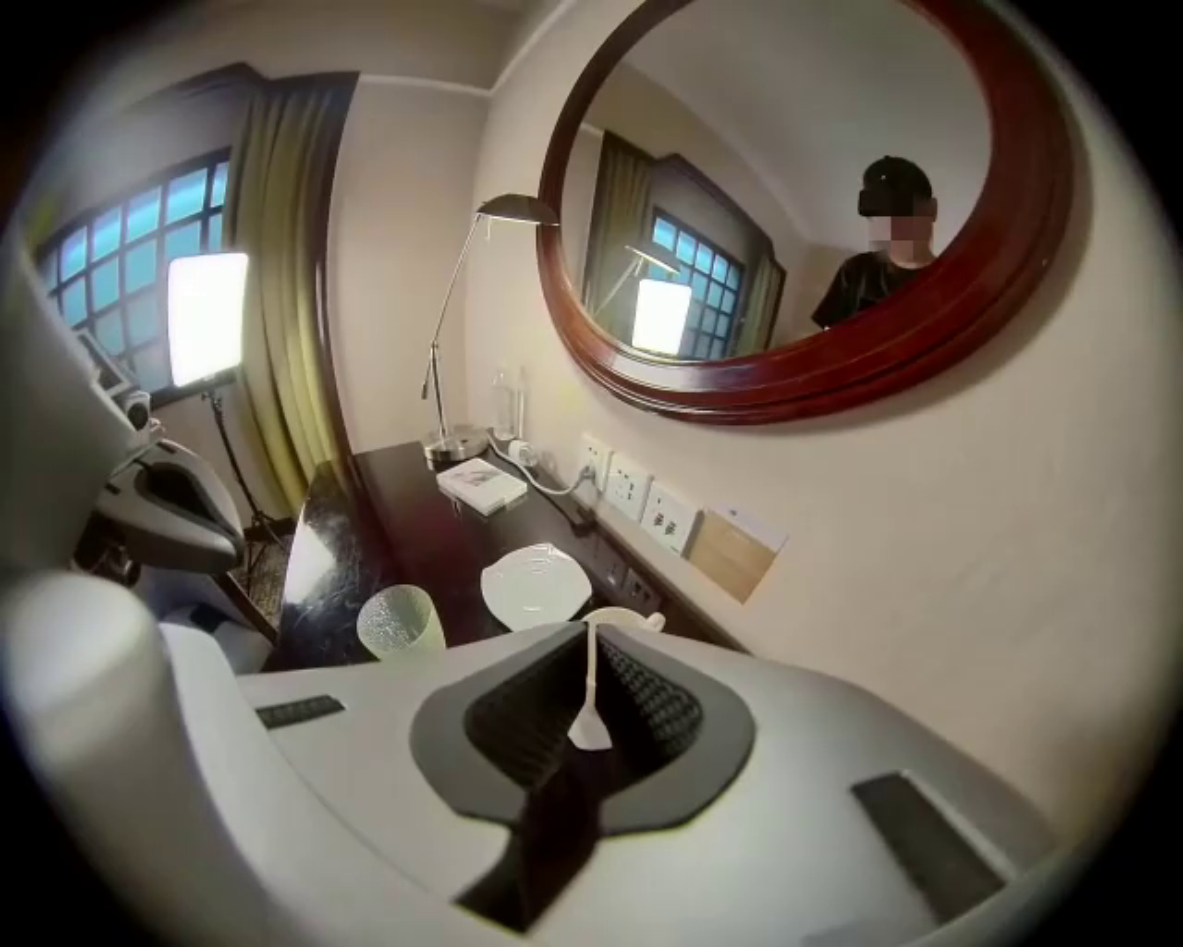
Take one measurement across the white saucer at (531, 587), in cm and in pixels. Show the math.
True size: about 14.3 cm
Edge pixels: (485, 597), (584, 575)
Size in the image = sqrt((584 - 485)^2 + (597 - 575)^2) = 101 px
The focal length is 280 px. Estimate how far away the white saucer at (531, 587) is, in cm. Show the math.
Distance = focal length * true size / size in the image = 280 * 14.3 / 101 = 39.6 cm
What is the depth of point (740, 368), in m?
0.25
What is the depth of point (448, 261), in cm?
92.7
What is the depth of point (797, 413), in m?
0.22
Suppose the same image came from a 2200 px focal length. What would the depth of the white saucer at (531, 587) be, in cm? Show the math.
Distance = focal length * true size / size in the image = 2200 * 14.3 / 101 = 311.5 cm
